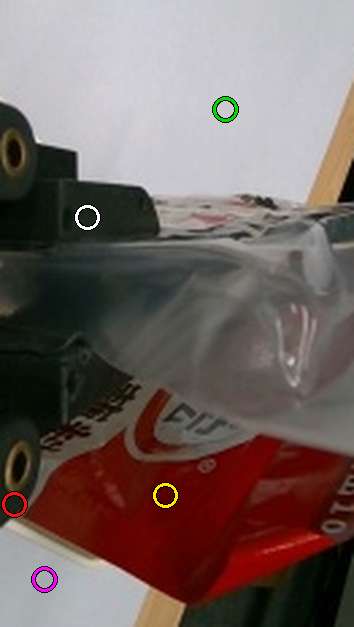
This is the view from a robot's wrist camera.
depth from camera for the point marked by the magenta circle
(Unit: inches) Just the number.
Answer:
14.6
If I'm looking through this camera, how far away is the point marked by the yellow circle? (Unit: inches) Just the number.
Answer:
7.3
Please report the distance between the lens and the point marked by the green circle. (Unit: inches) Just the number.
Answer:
17.4
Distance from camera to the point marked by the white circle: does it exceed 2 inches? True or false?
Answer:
true
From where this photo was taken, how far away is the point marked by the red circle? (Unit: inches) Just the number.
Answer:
2.9
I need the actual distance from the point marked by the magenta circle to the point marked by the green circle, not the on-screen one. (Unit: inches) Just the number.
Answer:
13.5
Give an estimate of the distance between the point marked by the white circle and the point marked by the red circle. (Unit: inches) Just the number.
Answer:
1.5
